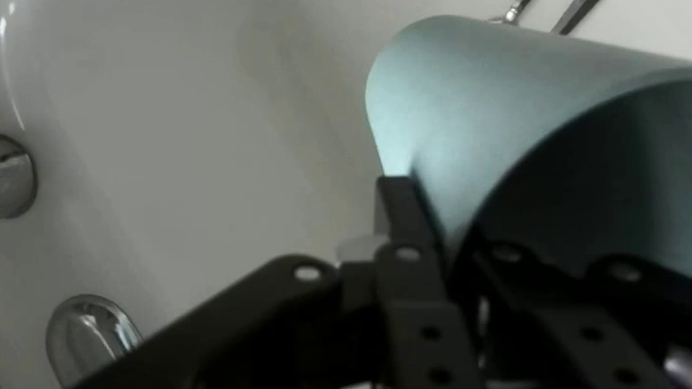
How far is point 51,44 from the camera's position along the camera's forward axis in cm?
35.6

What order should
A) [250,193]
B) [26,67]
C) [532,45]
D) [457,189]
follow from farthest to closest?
[250,193] → [26,67] → [532,45] → [457,189]

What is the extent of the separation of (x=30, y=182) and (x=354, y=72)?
231 mm

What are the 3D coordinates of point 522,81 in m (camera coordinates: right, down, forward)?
(0.036, -0.023, 0.148)

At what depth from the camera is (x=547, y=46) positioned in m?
0.16

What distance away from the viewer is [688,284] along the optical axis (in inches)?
4.86

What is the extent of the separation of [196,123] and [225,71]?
0.180 ft

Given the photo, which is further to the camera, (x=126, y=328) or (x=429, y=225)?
(x=126, y=328)

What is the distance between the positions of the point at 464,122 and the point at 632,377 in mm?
73

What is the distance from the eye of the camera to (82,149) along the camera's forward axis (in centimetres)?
36.0

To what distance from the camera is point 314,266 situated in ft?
0.40

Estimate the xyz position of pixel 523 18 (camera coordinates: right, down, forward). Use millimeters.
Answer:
(113, -114, 462)

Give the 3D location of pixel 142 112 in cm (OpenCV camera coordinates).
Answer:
(-11.7, -4.7, 39.9)

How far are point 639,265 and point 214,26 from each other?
15.31 inches

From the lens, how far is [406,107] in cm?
18.7

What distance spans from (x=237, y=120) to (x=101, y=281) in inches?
5.80

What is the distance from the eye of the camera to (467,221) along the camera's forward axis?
5.40 inches

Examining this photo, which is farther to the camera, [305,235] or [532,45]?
[305,235]

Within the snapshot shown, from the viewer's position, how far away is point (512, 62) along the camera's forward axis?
0.16 m

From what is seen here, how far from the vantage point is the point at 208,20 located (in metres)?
0.46

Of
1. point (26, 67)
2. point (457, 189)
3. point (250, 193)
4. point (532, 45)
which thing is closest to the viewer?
point (457, 189)

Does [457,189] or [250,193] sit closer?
[457,189]

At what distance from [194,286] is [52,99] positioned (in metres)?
0.12
